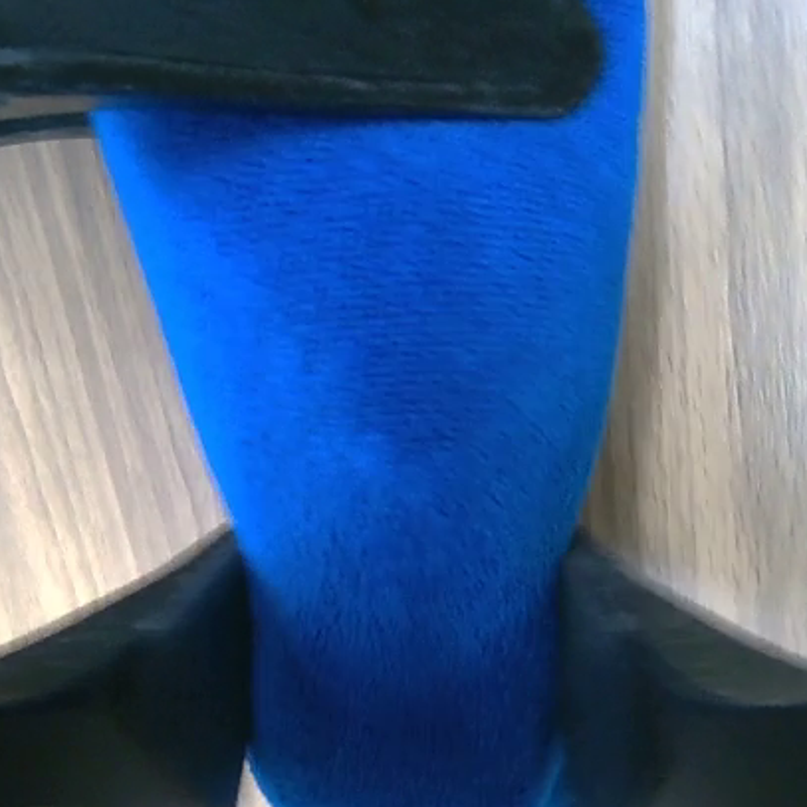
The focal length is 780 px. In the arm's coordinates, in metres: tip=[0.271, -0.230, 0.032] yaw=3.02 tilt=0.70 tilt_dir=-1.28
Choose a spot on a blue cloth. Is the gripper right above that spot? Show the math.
Blue cloth: at (389, 298)
Spot straight below the gripper: (407, 523)
Gap right in the picture ≈ 0.012 m, ignoring height (the point only appears left of the landing spot because of the viewpoint)
Gap up in the picture ≈ 0.047 m
Picture right, in the arm's axes = (cos(yaw), sin(yaw)) = (cos(3.02), sin(3.02)) = (-0.993, 0.121)
Picture up, in the arm's axes = (-sin(yaw), cos(yaw)) = (-0.121, -0.993)
Move = gap right × picture right + gap up × picture up = 0.012 × (-0.993, 0.121) + 0.047 × (-0.121, -0.993) = (-0.018, -0.045) m
Target = tip + move = (0.271, -0.230) + (-0.018, -0.045) = (0.253, -0.275) m
Length of the move = √((-0.018)² + (-0.045)²) = 0.048 m
Lined up (within 0.02 m)? 0.048 ≥ 0.02, so no
